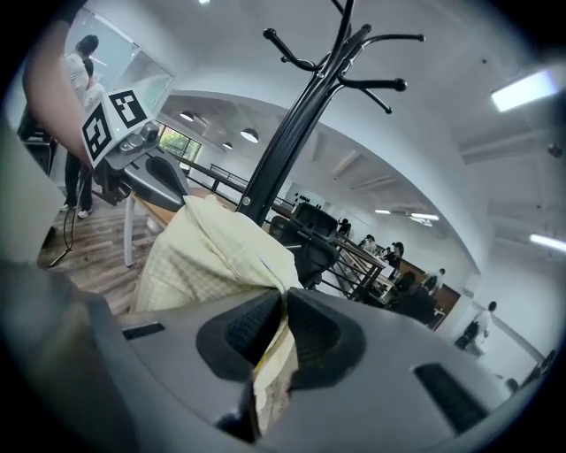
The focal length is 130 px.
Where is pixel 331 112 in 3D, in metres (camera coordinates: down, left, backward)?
(-1.361, -0.561, -1.302)

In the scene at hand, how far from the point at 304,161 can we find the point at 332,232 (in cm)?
600.6

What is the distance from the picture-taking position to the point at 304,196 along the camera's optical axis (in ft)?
23.480

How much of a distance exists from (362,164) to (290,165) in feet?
16.628

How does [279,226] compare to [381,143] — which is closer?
[279,226]

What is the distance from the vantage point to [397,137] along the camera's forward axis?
124.7cm

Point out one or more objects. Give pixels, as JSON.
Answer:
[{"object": "fabric", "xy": [204, 257]}]

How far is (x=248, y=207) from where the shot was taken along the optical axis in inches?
7.75

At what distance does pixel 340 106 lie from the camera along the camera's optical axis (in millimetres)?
1277

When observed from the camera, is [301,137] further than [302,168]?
No

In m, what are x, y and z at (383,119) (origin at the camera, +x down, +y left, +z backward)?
(-1.366, -1.283, -1.237)

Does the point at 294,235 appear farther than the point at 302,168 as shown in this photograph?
No

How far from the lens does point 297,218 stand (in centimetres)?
92.9

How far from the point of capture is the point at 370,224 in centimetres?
568.8

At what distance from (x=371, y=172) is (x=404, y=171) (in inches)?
134.39

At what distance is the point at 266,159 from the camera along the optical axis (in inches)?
7.59

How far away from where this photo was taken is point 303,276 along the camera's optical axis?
926mm

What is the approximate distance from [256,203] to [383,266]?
6.645ft
